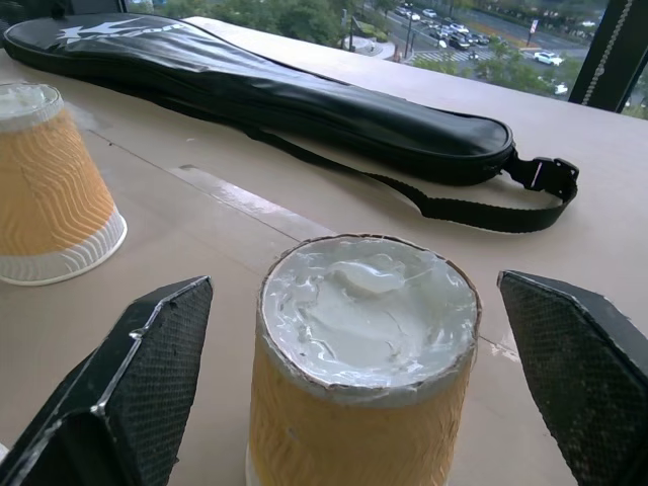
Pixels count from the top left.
Q1. Is the spot at x=595, y=331 or is the spot at x=71, y=277 the farther one from the camera?
A1. the spot at x=71, y=277

Q2. How far does the spot at x=144, y=303 sit from the spot at x=595, y=331? A rough figure will do.
A2. about 8 centimeters

Q3. I'd like to know the distance between the spot at x=71, y=277 and the spot at x=156, y=465. A rough figure will do.
A3. about 18 centimeters

Q4. How far back from the lens is the spot at x=584, y=211? A rough figure will do.
A4. about 26 centimeters

Q5. At what distance from the camera does the spot at x=144, y=166 appear? A rough figure will do.
A5. about 31 centimeters

Q6. What's the range from the camera to the spot at x=268, y=464? A rough figure will do.
A6. about 10 centimeters

Q7. What is the distance between the camera and the spot at x=156, y=465? A rough figure will do.
A7. about 7 centimeters

